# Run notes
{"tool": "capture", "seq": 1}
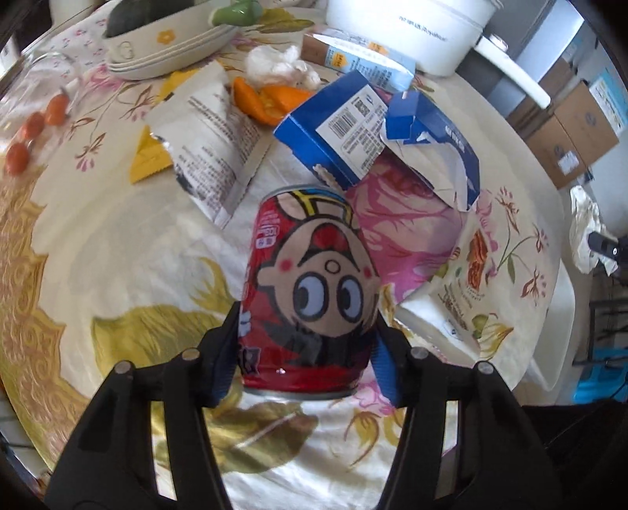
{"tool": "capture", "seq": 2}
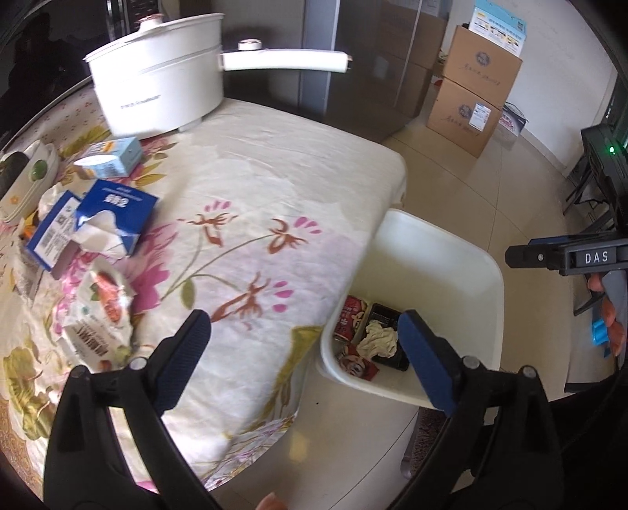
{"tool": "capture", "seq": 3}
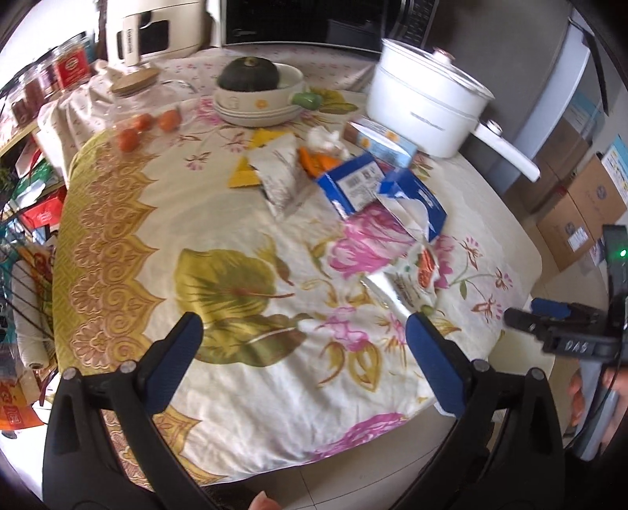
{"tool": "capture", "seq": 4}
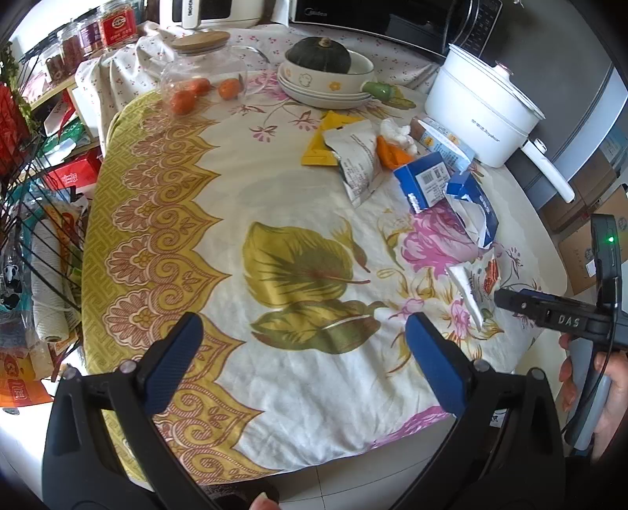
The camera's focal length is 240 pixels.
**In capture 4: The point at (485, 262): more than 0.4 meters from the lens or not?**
no

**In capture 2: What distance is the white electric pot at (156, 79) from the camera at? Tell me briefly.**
Close to 0.210 meters.

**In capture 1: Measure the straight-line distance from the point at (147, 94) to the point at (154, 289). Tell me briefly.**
Just about 0.195 meters.

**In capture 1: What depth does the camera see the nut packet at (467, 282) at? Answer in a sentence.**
Its depth is about 0.136 meters.

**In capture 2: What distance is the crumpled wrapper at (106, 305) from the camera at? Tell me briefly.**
Somewhere near 0.142 meters.

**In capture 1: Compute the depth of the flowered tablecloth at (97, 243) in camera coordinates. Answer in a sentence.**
The depth is 0.121 meters.

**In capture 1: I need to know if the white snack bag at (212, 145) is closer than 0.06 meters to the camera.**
no

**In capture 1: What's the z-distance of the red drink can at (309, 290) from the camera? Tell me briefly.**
About 0.080 meters from the camera.

